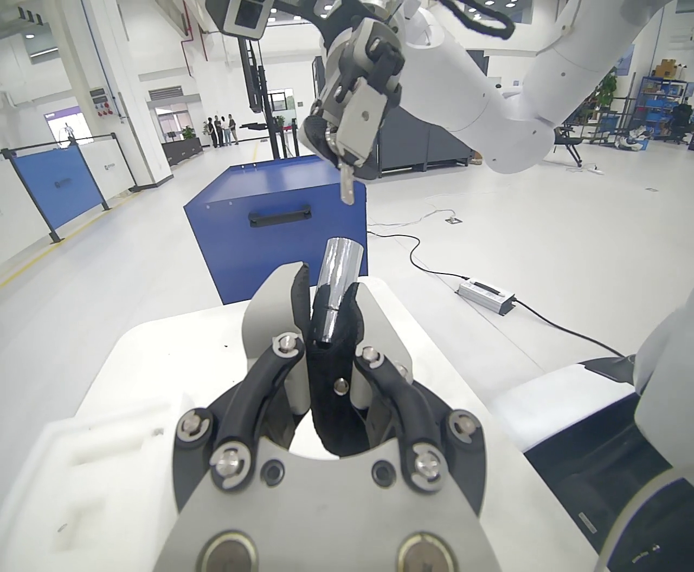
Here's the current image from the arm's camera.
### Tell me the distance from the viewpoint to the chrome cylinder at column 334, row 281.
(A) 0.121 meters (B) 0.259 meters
(A)

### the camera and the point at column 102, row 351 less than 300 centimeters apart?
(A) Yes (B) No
(A)

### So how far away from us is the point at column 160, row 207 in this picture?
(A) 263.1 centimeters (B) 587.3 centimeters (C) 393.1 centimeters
(C)

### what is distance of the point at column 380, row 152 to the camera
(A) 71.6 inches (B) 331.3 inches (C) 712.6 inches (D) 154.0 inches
(D)

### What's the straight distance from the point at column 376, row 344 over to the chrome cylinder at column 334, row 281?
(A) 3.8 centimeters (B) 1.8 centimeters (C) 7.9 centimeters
(A)

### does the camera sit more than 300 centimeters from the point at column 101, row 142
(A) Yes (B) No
(A)

